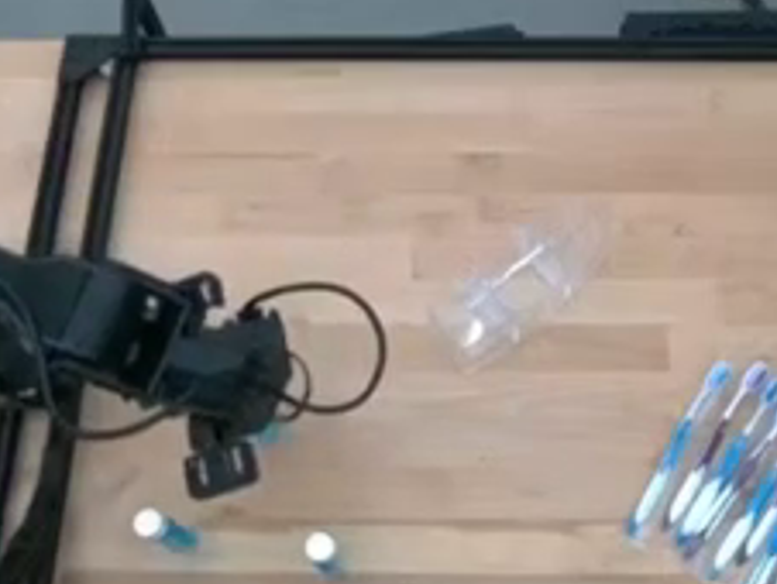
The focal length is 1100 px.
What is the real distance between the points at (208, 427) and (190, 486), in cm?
4.6
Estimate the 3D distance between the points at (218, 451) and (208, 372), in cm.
13.6
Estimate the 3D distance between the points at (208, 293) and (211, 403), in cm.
16.4
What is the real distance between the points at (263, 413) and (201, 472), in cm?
11.5
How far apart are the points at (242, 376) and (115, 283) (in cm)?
10.4
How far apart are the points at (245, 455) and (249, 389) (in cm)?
12.4
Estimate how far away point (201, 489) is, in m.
0.842
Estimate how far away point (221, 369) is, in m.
0.738
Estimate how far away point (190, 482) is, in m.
0.846
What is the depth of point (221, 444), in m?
0.851
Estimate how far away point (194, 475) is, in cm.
84.7
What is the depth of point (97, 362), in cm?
70.8
